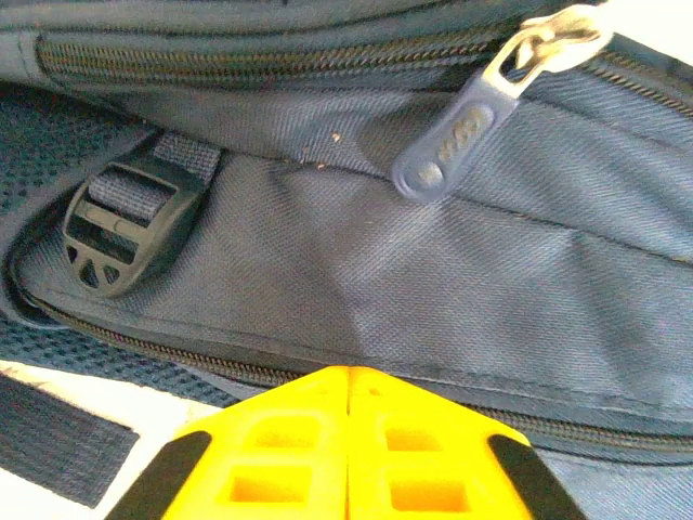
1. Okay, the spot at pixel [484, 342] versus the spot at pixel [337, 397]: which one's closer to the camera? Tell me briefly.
Going with the spot at pixel [337, 397].
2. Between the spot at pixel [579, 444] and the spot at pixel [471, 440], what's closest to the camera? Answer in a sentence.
The spot at pixel [471, 440] is nearer the lens.
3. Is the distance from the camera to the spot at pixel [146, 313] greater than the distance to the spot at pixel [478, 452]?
yep
